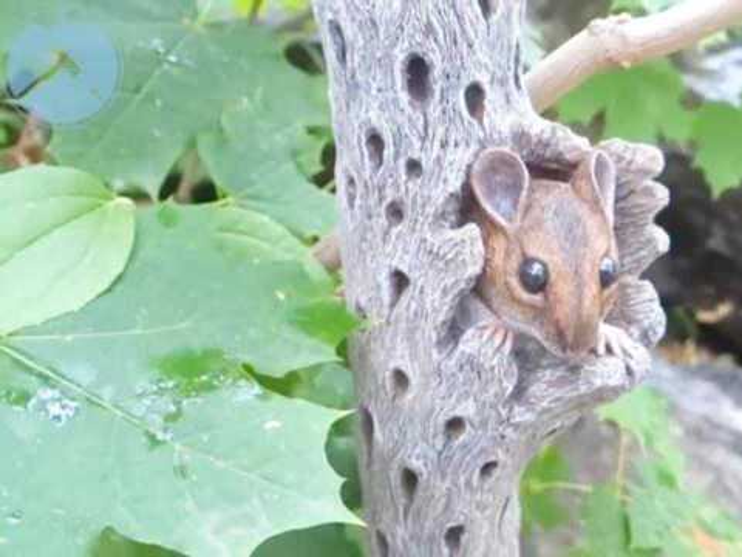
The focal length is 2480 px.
The longest measurement of the carved wooden mouse is around 0.04 m.
The distance between the lens and the carved wooden mouse is 0.43 m.
